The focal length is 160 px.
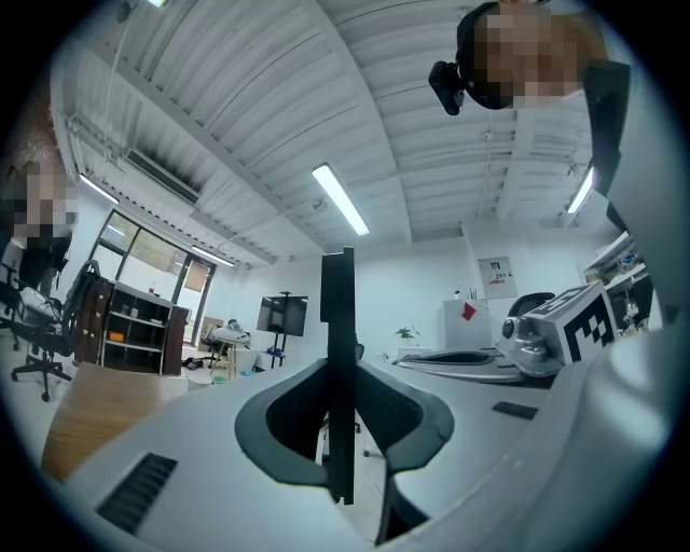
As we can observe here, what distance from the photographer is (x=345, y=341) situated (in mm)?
102

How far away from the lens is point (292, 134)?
145.6 centimetres

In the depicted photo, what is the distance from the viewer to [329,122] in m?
1.37

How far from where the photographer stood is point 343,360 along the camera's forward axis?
0.10 m

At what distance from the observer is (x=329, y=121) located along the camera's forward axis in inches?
53.51

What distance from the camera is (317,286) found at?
3858mm

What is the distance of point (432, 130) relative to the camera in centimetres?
135.4
